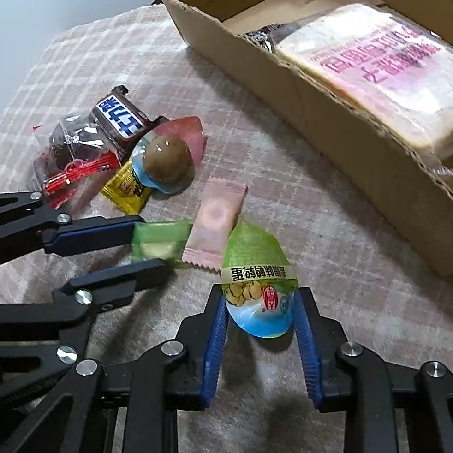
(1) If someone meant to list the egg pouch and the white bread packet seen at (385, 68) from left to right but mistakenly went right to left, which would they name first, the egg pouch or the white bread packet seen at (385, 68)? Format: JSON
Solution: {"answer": "the white bread packet"}
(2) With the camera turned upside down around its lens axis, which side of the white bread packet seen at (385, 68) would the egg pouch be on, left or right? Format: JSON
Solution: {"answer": "right"}
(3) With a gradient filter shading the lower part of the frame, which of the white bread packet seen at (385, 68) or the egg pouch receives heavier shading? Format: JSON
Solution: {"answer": "the egg pouch"}
